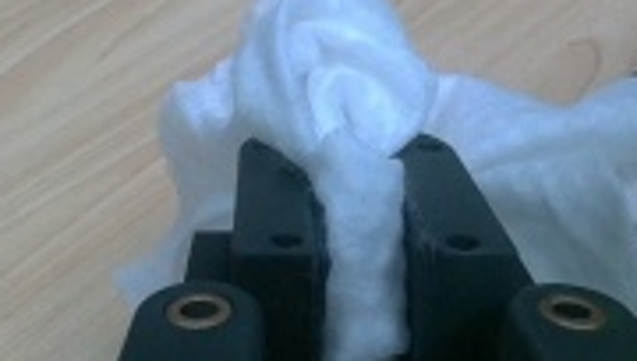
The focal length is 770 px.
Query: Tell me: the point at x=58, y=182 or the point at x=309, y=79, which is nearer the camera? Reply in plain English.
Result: Looks like the point at x=309, y=79.
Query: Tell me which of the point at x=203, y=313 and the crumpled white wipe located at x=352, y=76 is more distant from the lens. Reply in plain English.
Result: the crumpled white wipe located at x=352, y=76
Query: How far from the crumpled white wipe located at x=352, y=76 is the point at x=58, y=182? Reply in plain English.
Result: My estimate is 154mm.
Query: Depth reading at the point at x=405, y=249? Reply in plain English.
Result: 87mm.
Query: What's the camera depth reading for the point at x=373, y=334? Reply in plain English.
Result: Its depth is about 83mm.
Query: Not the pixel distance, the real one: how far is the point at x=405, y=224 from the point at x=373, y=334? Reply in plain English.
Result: The distance is about 13mm.
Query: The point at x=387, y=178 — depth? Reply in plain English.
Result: Somewhere near 91mm.
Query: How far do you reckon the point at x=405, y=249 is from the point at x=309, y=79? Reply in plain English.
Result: Around 26mm.
